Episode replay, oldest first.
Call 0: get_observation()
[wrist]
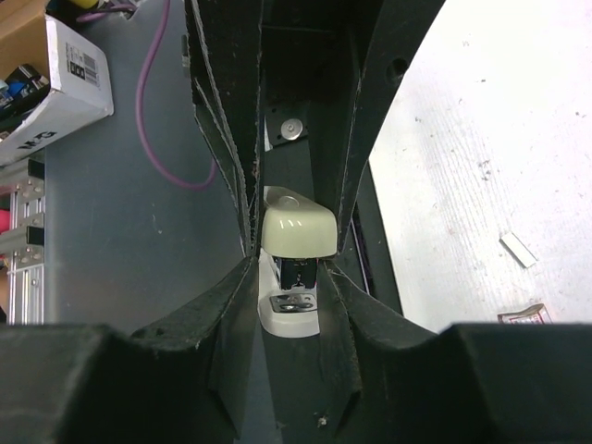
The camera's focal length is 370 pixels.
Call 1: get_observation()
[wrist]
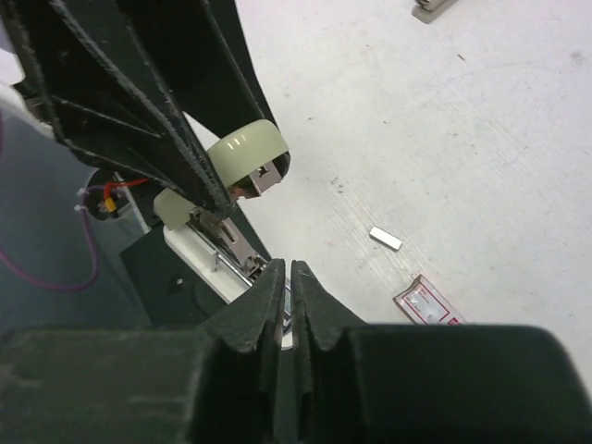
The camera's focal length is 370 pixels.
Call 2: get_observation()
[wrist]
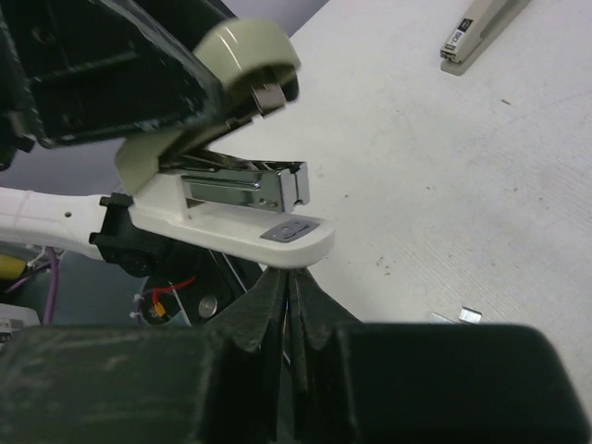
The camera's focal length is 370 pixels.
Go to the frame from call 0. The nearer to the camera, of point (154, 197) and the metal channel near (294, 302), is the metal channel near (294, 302).
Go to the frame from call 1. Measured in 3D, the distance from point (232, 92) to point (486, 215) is 34.6 cm.
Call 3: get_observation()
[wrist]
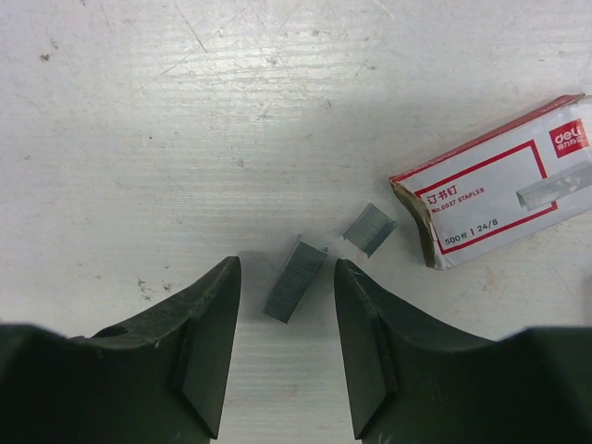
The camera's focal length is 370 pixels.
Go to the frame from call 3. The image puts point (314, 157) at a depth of 13.9 cm.
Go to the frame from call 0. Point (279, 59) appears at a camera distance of 14.9 cm.
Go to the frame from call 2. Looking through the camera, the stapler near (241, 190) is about 12.9 cm away.
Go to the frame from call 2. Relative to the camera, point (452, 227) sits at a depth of 37.8 cm.
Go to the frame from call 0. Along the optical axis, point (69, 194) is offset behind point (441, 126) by 19.3 cm.
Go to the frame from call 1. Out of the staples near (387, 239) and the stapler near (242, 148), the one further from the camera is the staples.
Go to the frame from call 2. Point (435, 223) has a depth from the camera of 38.8 cm.
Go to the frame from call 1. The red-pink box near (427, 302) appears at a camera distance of 37.6 cm.
